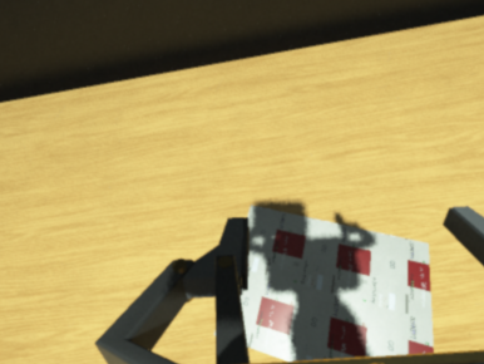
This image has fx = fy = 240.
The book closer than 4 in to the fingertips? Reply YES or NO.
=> NO
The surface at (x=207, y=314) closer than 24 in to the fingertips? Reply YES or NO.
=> YES
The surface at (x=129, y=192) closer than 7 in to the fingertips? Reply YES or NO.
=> NO
